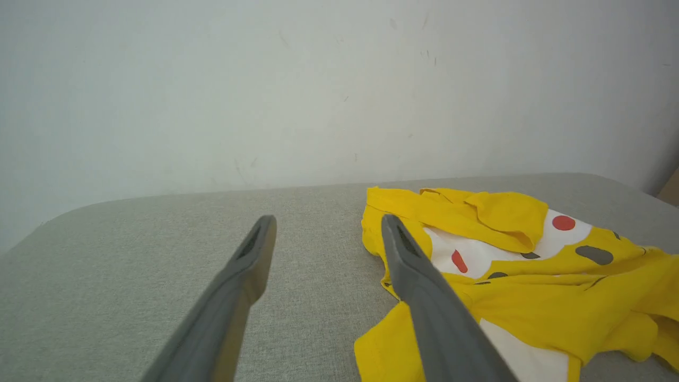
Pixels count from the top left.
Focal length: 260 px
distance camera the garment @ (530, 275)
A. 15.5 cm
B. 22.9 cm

B. 22.9 cm

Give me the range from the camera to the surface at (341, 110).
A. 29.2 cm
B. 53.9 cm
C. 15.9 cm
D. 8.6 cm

B. 53.9 cm

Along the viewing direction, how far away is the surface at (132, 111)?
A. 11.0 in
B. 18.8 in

B. 18.8 in

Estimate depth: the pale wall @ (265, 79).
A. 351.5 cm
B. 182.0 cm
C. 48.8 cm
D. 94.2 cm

C. 48.8 cm

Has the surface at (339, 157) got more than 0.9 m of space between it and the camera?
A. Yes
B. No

B. No

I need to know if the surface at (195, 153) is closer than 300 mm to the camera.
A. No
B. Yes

A. No

